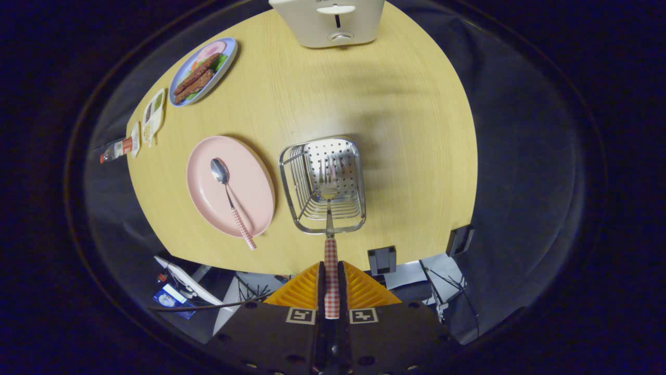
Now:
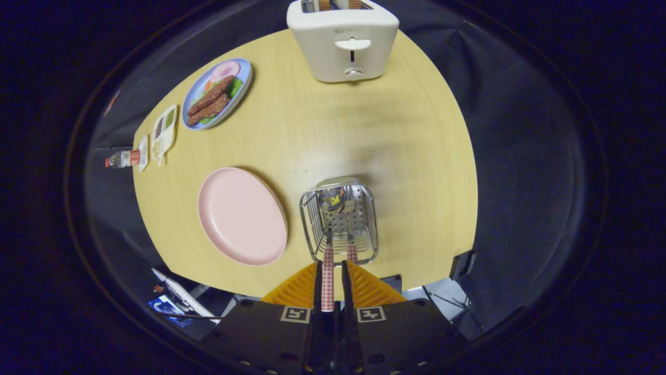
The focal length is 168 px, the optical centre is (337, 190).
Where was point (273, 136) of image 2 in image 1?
[258, 102]
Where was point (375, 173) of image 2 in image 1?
[366, 135]
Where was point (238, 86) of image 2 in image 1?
[223, 60]
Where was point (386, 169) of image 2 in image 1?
[378, 131]
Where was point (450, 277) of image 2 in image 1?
[447, 253]
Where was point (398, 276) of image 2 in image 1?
[392, 248]
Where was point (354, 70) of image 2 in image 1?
[341, 35]
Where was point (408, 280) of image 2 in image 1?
[403, 254]
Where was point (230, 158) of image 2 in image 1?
[215, 127]
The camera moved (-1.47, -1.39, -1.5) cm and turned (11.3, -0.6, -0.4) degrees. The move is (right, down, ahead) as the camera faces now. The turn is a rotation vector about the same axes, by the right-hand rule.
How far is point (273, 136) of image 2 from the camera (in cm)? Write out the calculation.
Match in image 1: (258, 102)
Lens distortion: too large to triangulate
Depth ≈ 25.0 cm
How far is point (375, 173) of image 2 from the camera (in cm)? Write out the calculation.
Match in image 1: (366, 135)
Lens distortion: too large to triangulate
Depth ≈ 25.2 cm
